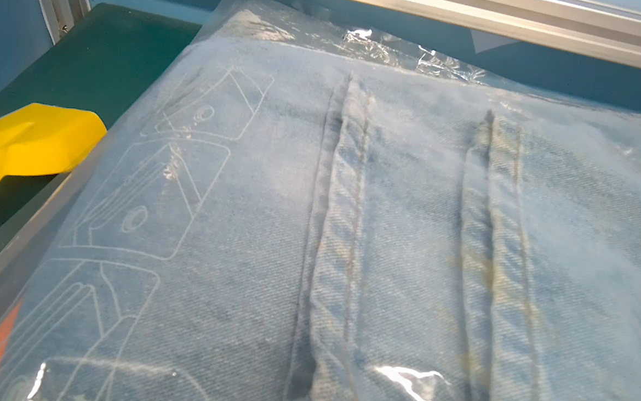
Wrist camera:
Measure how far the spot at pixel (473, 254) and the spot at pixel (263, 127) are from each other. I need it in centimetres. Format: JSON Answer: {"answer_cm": 9.4}
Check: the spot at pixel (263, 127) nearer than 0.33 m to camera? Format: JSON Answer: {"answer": true}
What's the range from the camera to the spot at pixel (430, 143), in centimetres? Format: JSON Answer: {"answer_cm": 17.0}
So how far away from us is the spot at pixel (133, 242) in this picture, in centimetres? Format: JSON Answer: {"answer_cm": 11.5}
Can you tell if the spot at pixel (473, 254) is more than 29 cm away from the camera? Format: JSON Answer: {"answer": false}
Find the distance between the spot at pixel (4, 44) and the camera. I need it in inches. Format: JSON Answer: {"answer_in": 11.8}
